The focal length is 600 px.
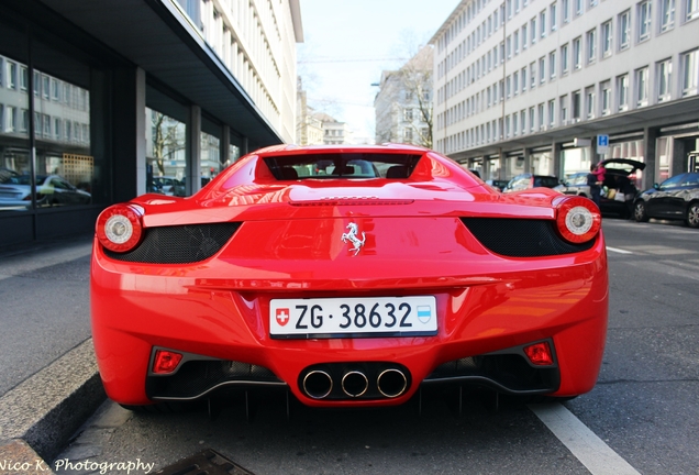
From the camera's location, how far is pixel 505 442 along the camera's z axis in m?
2.49

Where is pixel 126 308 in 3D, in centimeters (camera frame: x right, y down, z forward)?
(-82, 26, 221)

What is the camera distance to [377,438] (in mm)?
2549

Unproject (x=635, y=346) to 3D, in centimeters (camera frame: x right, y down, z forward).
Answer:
(190, 73, 401)

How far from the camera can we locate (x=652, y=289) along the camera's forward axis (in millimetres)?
6102

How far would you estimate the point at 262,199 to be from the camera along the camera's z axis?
235 centimetres

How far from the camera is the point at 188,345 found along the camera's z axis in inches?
85.1

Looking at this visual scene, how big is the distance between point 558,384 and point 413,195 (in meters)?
0.91

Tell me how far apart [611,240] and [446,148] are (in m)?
60.9

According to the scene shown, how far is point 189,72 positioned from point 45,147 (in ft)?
16.2

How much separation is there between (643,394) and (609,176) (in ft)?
57.7

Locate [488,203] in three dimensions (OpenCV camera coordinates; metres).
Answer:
(0.53, -0.13, 2.30)

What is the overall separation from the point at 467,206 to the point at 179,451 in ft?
4.93

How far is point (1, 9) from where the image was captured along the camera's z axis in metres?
8.28

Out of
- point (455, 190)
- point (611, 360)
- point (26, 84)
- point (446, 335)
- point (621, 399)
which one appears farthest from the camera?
point (26, 84)

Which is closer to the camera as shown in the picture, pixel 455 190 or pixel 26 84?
pixel 455 190

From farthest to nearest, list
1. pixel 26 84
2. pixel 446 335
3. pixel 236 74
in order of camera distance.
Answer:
pixel 236 74 > pixel 26 84 > pixel 446 335

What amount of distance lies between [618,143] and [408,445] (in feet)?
110

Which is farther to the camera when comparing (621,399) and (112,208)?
(621,399)

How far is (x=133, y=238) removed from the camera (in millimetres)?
2291

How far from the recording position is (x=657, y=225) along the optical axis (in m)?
15.8

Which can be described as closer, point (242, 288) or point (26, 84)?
point (242, 288)

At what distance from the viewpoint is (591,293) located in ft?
7.42
